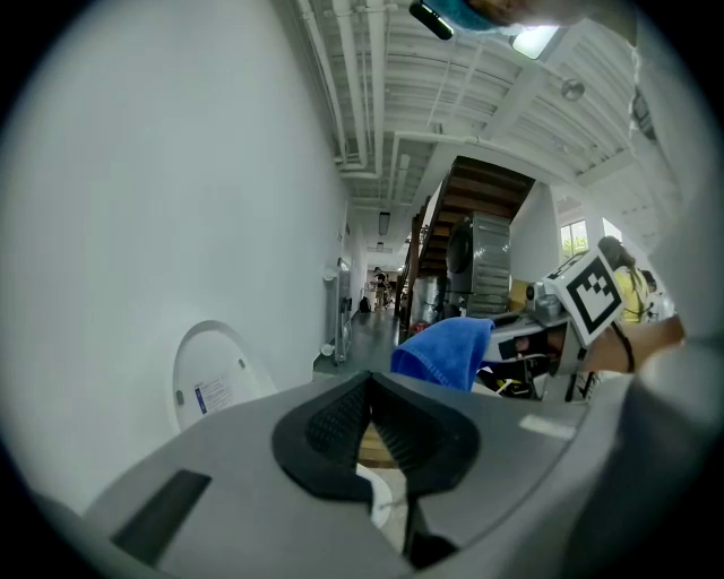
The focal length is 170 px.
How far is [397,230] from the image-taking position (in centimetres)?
362.7

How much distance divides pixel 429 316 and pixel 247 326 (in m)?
2.19

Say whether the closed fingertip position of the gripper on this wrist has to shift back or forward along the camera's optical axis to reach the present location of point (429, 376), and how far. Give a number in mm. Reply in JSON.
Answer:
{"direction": "forward", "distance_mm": 37}

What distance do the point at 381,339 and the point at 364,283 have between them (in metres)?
1.59

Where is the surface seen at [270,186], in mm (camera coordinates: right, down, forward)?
(-473, -522, 735)

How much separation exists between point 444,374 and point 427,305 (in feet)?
7.84

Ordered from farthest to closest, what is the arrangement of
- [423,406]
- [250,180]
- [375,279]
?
[375,279], [250,180], [423,406]

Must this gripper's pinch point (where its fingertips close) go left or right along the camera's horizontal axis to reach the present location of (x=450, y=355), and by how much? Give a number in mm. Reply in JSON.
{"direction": "right", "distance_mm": 74}

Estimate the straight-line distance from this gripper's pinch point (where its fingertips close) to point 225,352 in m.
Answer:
0.63

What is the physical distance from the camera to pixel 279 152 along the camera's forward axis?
2.410ft

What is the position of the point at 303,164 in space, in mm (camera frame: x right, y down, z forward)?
(-427, -880, 1026)

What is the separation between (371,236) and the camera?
12.667 feet

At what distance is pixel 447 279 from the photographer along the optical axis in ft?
7.21

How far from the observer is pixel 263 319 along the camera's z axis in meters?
0.80

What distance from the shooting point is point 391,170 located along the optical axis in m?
1.86

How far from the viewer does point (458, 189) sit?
192.4cm

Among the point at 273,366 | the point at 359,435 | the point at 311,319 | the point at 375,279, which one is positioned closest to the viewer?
the point at 359,435

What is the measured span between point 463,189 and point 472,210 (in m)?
0.37

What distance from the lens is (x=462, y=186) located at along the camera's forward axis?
6.084ft

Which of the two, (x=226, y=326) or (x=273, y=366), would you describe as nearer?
(x=226, y=326)

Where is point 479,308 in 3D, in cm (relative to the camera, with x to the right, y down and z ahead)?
(114.6, 20.1, 151.2)

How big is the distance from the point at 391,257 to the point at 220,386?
3796 millimetres

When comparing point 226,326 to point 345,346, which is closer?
point 226,326

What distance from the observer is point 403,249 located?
12.722 feet

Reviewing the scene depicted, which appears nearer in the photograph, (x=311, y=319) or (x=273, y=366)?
(x=273, y=366)

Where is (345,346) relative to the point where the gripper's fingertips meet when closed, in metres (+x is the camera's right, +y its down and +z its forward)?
(-0.211, 0.599, 1.728)

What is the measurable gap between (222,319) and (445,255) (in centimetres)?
326.2
